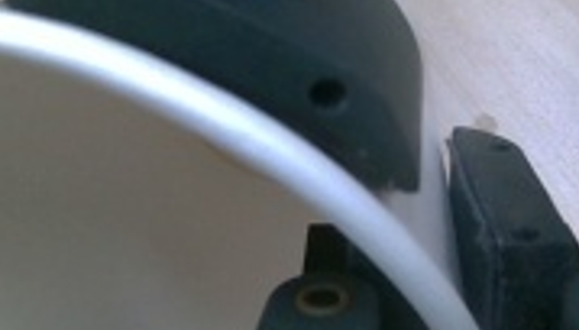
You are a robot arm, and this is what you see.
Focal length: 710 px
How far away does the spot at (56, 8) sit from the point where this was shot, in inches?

2.5 inches

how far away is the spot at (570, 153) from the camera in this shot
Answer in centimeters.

16.6 centimeters

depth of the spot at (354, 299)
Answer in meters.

0.071 meters

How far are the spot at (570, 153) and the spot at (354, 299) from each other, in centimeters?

11.4 centimeters

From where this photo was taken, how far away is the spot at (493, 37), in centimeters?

18.9 centimeters

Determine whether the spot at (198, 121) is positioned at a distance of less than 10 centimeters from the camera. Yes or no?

yes

